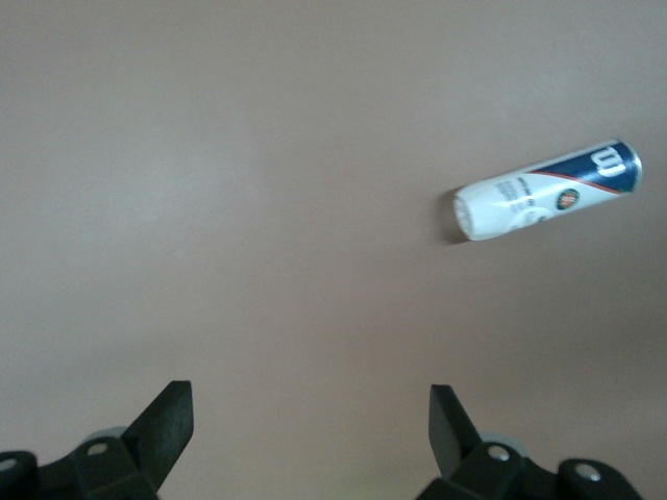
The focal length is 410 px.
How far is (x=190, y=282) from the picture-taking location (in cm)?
57.2

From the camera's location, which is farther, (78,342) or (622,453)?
(622,453)

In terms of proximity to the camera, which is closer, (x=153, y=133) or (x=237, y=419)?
(x=153, y=133)

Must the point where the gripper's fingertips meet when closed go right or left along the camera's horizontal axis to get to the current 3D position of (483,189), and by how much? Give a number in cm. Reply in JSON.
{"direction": "right", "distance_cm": 19.5}

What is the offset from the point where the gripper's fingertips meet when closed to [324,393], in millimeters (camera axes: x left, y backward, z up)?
(8, -442, -147)

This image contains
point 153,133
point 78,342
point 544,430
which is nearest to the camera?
point 153,133

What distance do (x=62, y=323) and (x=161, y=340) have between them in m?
0.14

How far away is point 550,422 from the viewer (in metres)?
0.62

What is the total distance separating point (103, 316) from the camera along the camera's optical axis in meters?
0.58

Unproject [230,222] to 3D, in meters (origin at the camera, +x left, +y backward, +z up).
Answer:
(0.146, -0.558, 0.044)

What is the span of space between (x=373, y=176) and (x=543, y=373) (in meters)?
0.39

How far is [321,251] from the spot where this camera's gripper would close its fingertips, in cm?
41.1

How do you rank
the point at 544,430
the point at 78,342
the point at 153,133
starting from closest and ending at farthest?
1. the point at 153,133
2. the point at 78,342
3. the point at 544,430

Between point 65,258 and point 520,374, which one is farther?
point 520,374

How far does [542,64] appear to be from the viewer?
1.746ft

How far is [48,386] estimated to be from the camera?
59.3 centimetres

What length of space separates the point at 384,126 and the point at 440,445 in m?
0.47

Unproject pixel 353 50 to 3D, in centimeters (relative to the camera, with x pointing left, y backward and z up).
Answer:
(-2.2, -52.2, 26.5)

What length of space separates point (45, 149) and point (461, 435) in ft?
2.05

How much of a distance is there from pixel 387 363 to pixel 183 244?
0.34 metres

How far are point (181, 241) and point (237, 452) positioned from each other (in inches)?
13.26

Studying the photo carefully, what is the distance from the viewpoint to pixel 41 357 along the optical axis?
1.919ft

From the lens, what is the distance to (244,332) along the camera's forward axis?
1.925ft

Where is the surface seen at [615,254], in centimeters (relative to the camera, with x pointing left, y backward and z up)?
(-40.6, -58.3, 0.0)

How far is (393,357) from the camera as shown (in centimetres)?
59.9

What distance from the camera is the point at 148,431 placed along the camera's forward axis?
11.5cm

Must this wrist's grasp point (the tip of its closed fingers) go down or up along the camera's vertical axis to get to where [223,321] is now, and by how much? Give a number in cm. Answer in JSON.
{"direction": "down", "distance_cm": 3.4}
